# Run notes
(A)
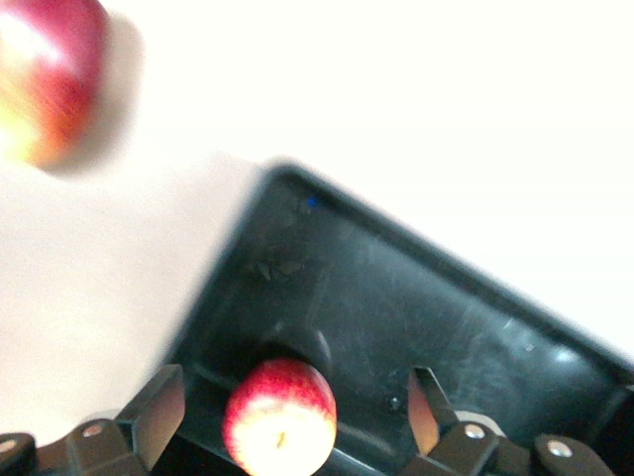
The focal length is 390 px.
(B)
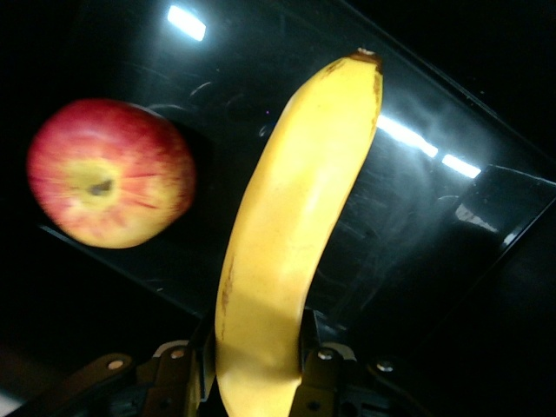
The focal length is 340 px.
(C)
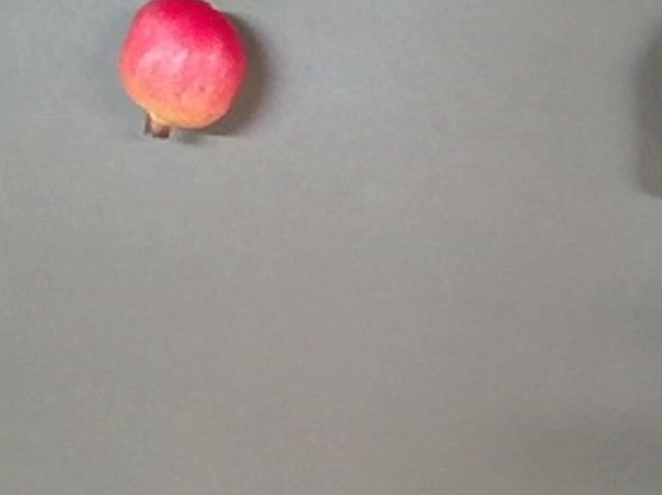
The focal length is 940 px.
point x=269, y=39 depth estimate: 24.6 in.
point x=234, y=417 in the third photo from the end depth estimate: 9.5 in.
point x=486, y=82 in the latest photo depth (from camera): 23.7 in.
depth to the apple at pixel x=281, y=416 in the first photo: 9.2 in.
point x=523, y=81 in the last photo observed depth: 23.5 in.
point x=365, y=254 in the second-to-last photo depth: 8.9 in.
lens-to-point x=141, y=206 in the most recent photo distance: 25.6 in.
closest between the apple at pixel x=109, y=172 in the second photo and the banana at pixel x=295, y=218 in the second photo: The banana.
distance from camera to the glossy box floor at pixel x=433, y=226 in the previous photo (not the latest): 8.6 in.
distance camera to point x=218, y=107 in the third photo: 23.0 in.
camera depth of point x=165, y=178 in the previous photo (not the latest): 6.0 in.
